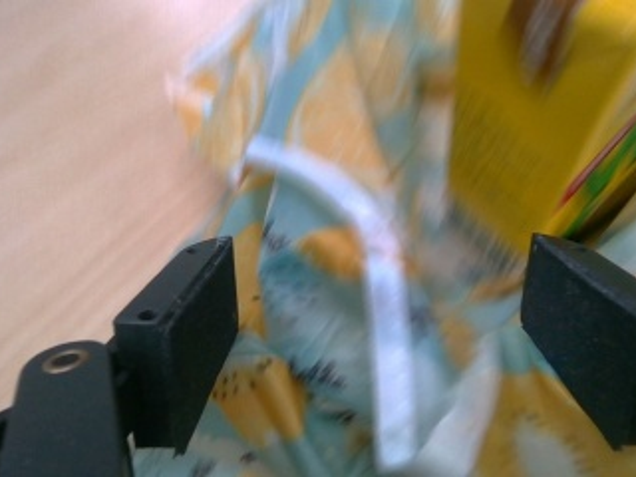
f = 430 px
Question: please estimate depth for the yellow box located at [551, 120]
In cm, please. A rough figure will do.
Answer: 10

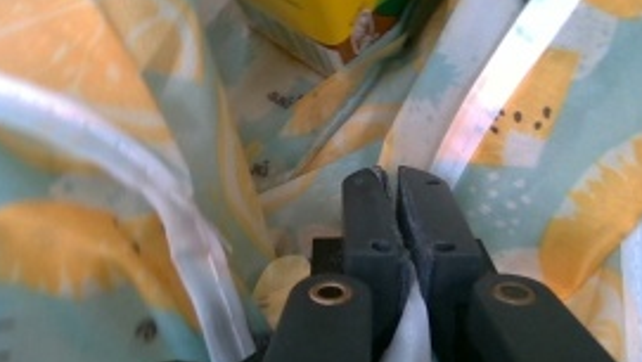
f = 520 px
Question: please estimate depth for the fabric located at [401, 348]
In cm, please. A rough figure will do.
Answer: 7

